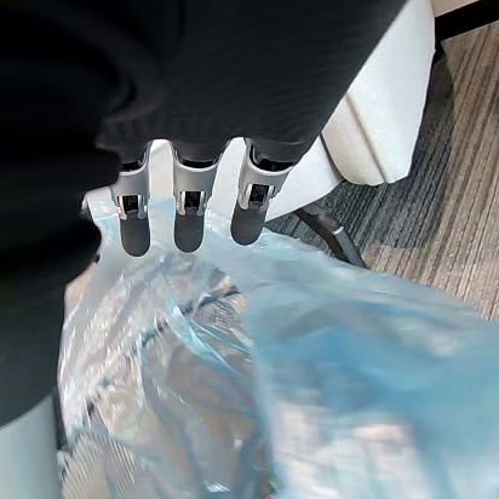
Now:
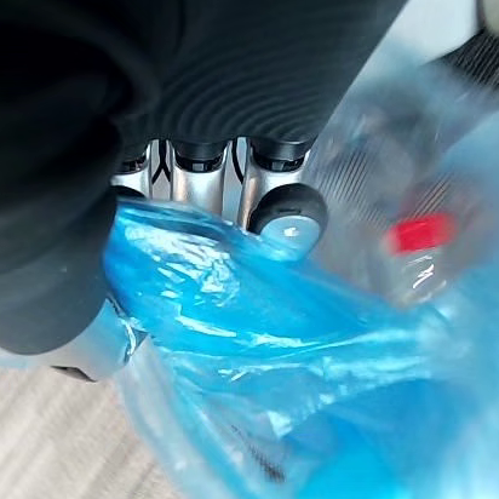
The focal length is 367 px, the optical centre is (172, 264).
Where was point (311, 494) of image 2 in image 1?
out of view
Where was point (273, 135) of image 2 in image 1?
on the gripper
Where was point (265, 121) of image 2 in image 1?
on the gripper
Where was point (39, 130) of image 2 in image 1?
on the gripper
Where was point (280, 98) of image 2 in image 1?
on the gripper
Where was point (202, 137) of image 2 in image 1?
on the gripper
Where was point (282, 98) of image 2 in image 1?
on the gripper
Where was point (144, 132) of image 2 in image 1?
on the gripper
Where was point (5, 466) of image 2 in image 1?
out of view
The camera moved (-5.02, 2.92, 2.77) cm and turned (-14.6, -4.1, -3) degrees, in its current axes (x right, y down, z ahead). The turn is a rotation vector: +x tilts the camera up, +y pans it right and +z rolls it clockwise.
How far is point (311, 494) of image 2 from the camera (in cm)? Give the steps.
In image 1: out of view, so can't triangulate
Estimated depth ≈ 9.3 cm
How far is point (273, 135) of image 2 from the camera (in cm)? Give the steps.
In image 1: it moves with the camera, so can't triangulate
Estimated depth ≈ 7.6 cm
